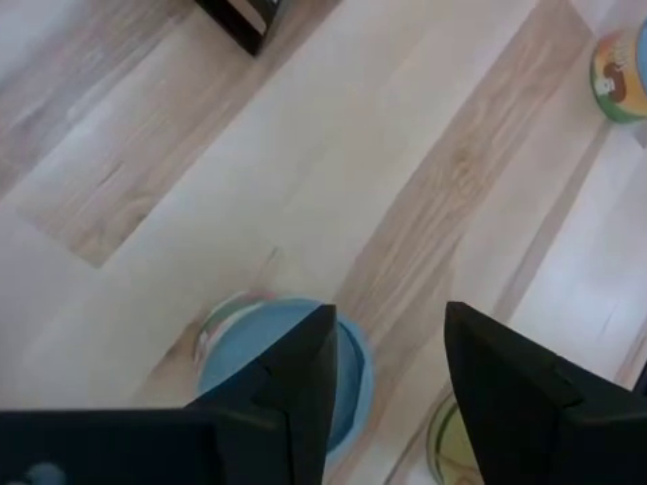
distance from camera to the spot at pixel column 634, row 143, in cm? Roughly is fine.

30 centimetres

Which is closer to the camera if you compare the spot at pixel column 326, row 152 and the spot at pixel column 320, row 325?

the spot at pixel column 320, row 325

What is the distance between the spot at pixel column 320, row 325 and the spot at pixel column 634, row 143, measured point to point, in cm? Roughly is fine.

32 centimetres

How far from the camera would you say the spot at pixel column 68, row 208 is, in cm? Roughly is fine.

18 centimetres

